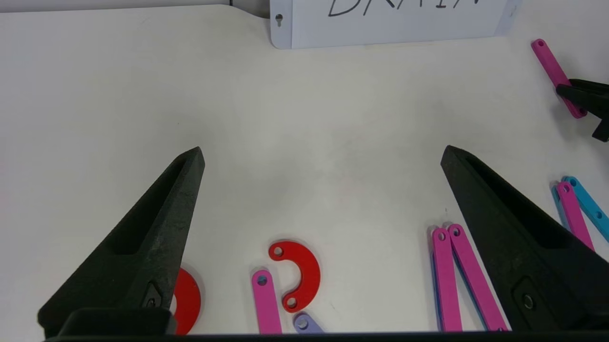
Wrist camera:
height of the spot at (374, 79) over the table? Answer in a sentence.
Its height is 0.000 m.
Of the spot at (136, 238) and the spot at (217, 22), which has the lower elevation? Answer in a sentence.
It's the spot at (217, 22).
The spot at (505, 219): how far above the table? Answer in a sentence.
It's 0.246 m up.
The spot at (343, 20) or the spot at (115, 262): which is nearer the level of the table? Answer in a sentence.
It's the spot at (343, 20).
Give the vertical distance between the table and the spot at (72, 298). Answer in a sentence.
Its height is 0.245 m.
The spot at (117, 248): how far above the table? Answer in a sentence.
Its height is 0.235 m.
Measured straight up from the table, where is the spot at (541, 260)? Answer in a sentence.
It's 0.256 m up.
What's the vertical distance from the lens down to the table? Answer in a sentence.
The camera is at 0.322 m.
